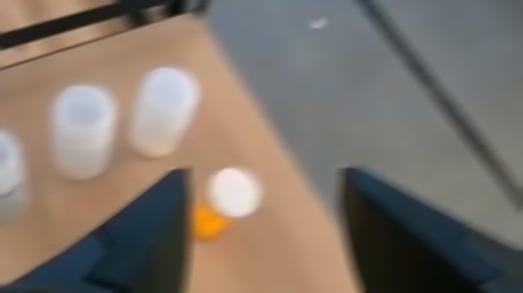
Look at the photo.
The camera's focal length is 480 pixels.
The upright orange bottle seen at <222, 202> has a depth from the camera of 24.1 centimetres.
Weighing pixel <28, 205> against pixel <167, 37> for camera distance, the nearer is pixel <28, 205>.
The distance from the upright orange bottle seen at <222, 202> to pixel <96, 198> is 8.5 centimetres.
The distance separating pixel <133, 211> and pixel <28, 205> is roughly 21.7 centimetres.
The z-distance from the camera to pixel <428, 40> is 198.5 centimetres.
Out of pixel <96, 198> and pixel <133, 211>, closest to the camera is pixel <133, 211>.
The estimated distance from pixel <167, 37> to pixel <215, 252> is 15.6 centimetres.
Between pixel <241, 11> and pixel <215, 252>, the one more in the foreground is pixel <215, 252>.
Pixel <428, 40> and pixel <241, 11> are 81.6 centimetres apart.
